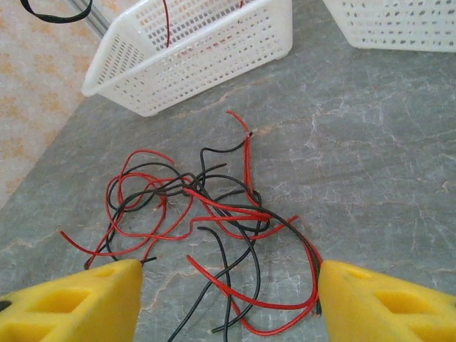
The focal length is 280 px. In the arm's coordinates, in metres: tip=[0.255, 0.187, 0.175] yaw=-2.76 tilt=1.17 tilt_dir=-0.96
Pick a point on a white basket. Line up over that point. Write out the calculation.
White basket: at (222, 39)
Going straight down, the gripper lands at: (331, 332)
Offset right in the image ~ -0.050 m
Offset up in the image ~ 0.319 m
Image right, in the arm's axes = (cos(yaw), sin(yaw)) = (cos(-2.76), sin(-2.76)) = (-0.928, -0.372)
Image up, in the arm's axes = (-sin(yaw), cos(yaw)) = (0.372, -0.928)
Move = offset right * image right + offset up * image up = -0.050 * (-0.928, -0.372) + 0.319 * (0.372, -0.928) = (0.165, -0.277) m
Goal = tip + move = (0.255, 0.187) + (0.165, -0.277) = (0.420, -0.090) m
Length of the move = sqrt(0.165**2 + (-0.277)**2) = 0.322 m
Already lined up (within 0.02 m)? 0.322 >= 0.02, so no
